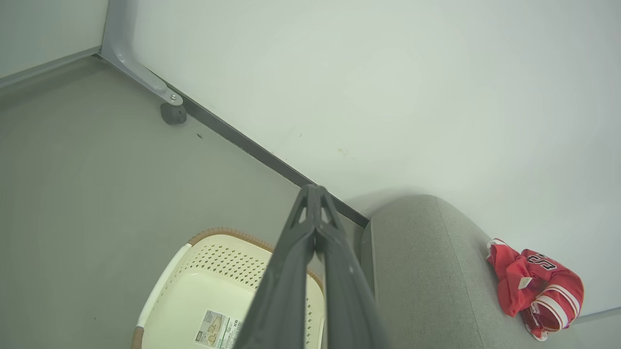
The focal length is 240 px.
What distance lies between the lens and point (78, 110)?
0.495 m

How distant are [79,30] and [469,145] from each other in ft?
3.149

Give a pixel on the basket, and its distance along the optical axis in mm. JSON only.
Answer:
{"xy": [199, 295], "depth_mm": 469}

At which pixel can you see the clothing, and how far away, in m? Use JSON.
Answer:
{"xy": [536, 286], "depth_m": 0.522}

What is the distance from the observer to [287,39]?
1.756 feet

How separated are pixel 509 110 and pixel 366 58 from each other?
37.9 centimetres

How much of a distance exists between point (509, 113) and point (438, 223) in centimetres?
32.5

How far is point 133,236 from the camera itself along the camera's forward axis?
44.5 centimetres

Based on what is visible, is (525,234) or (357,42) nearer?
(357,42)

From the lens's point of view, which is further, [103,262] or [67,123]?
[67,123]

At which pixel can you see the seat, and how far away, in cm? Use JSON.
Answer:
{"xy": [426, 281], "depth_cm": 54.4}

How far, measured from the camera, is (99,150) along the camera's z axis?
19.08 inches

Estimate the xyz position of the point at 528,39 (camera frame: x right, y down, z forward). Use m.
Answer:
(0.449, -0.306, 0.466)

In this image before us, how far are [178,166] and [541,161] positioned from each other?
3.217ft

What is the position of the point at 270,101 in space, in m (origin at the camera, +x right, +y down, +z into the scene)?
(-0.113, -0.230, 0.640)

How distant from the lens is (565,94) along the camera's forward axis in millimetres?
520

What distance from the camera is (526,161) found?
64.9 cm

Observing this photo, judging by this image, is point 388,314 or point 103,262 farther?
point 388,314

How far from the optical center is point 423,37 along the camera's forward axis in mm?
497

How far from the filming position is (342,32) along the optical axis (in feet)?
1.683
